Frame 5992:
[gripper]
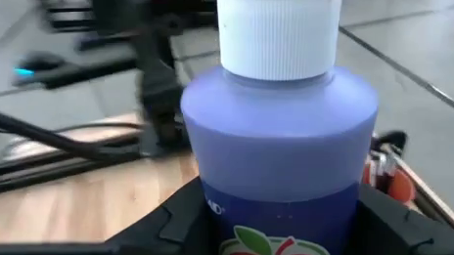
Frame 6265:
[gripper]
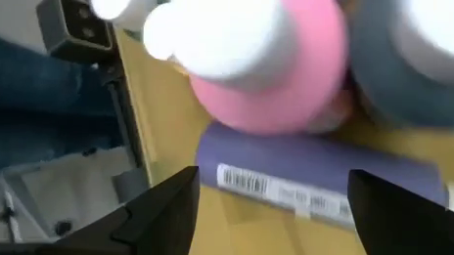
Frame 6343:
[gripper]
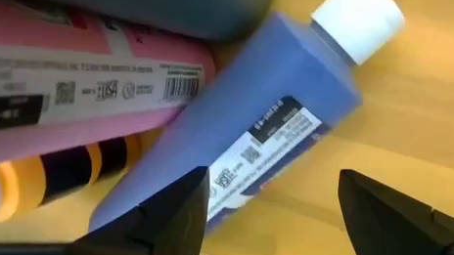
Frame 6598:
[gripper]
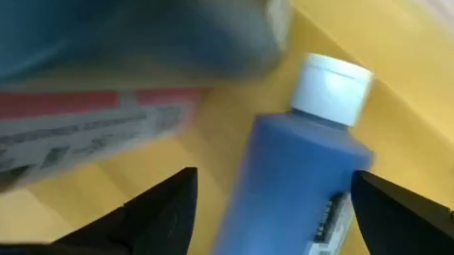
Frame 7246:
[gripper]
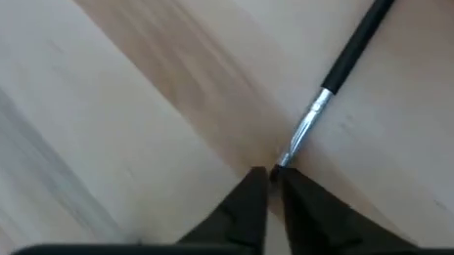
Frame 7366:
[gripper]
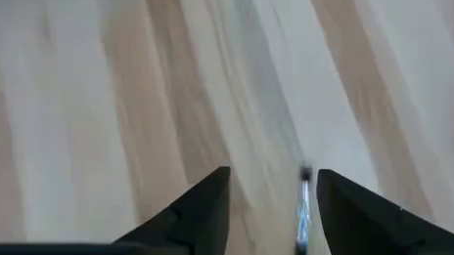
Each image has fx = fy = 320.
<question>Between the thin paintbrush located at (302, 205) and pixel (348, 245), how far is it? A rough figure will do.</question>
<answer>Roughly 6 in in a straight line.</answer>
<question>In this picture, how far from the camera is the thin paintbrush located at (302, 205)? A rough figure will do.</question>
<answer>Maybe 9 in.</answer>
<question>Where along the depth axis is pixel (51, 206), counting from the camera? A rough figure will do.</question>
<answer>Looks like 10 in.</answer>
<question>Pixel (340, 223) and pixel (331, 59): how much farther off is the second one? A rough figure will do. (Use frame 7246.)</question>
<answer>Looks like 1 in.</answer>
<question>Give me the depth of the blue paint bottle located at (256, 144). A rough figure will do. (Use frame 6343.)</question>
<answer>I'd say 4 in.</answer>
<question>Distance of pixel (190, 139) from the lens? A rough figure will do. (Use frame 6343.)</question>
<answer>Depth: 5 in.</answer>
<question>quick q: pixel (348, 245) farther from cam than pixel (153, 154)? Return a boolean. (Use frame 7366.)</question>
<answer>False</answer>
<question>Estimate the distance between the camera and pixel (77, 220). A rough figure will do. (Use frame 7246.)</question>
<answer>Depth: 4 in.</answer>
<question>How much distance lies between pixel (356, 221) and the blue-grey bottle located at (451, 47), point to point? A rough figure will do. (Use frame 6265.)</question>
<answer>Roughly 2 in.</answer>
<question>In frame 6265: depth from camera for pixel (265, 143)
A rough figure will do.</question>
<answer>7 in, roughly.</answer>
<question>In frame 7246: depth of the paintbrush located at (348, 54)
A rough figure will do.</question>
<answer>Roughly 4 in from the viewpoint.</answer>
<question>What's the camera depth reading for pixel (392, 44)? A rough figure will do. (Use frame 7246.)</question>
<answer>4 in from the camera.</answer>
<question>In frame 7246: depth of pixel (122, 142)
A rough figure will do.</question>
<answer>I'd estimate 4 in.</answer>
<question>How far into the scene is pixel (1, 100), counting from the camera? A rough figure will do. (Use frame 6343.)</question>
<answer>It's about 3 in away.</answer>
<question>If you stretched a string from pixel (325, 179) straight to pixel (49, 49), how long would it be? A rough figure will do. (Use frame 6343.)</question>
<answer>Just about 5 in.</answer>
